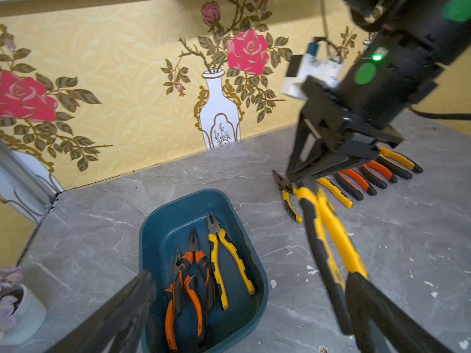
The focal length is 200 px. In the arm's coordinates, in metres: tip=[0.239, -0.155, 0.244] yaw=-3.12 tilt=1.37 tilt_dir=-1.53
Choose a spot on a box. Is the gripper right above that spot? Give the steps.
Box: pixel (160, 238)
Where the gripper would land: below the picture
Gap right in the picture ≈ -0.189 m
Gap up in the picture ≈ 0.185 m
Picture right, in the arm's axes = (cos(yaw), sin(yaw)) = (cos(-3.12), sin(-3.12)) = (-1.000, -0.022)
Picture up, in the arm's axes = (-sin(yaw), cos(yaw)) = (0.022, -1.000)
Move = gap right * picture right + gap up * picture up = -0.189 * (-1.000, -0.022) + 0.185 * (0.022, -1.000) = (0.193, -0.181) m
New position = tip + move = (0.239, -0.155) + (0.193, -0.181) = (0.432, -0.336) m
Length of the move = sqrt(0.193^2 + (-0.181)^2) = 0.265 m
Lined up (within 0.02 m)? 0.265 >= 0.02, so no
